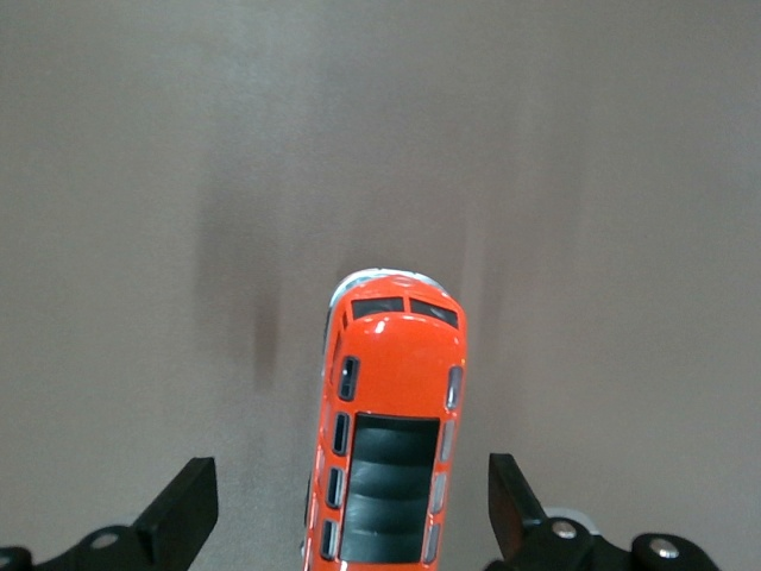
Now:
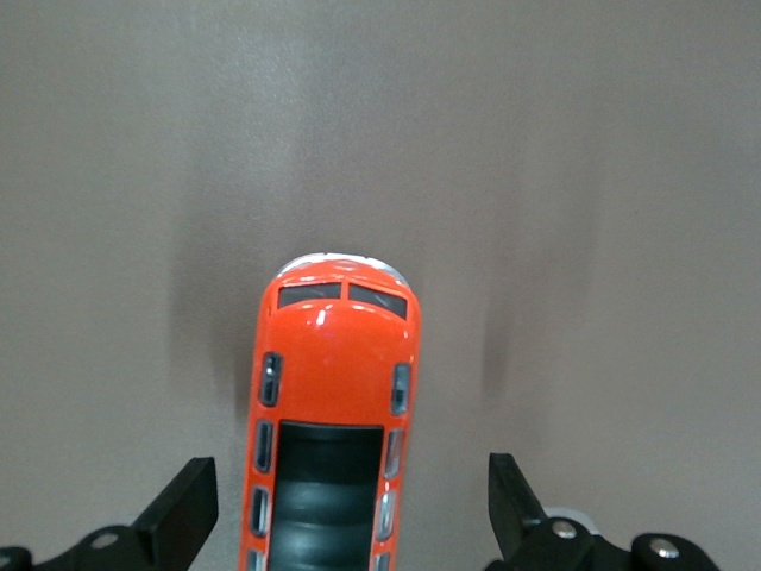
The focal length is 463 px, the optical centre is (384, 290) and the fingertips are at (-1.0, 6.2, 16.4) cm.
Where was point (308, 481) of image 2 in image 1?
[375, 462]
